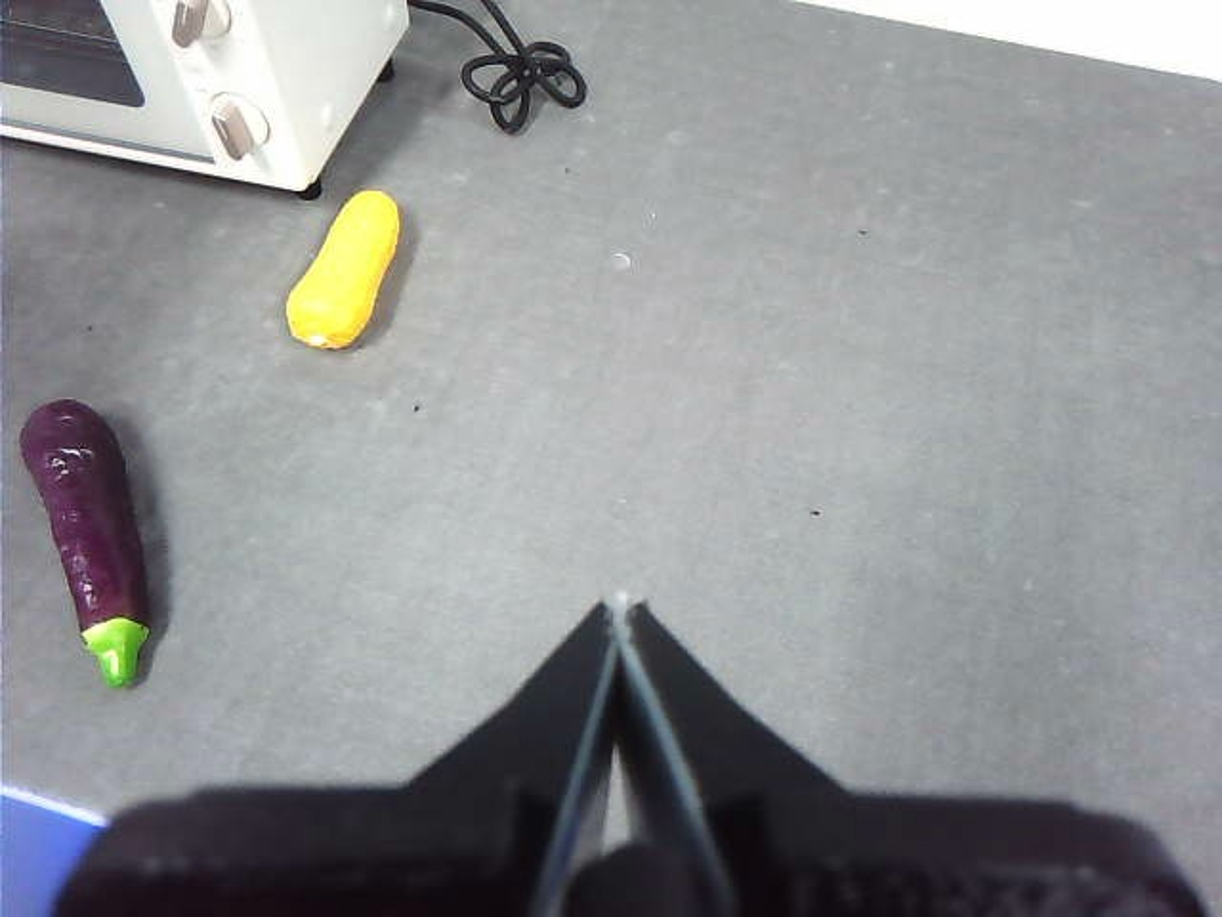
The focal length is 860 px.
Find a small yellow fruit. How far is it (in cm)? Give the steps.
Location: (329, 310)
Edges: (317, 254), (378, 284)
Apparent span = sqrt((378 - 317)^2 + (284 - 254)^2) = 68 px
Real span ≈ 4.1 cm
Depth = focal length * real span / apparent span = 860 * 4.1 / 68 = 51.9 cm
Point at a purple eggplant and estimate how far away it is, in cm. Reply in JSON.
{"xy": [69, 447], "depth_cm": 45.1}
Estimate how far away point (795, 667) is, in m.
0.452
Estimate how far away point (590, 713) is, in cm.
9.4
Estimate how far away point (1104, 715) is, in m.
0.448
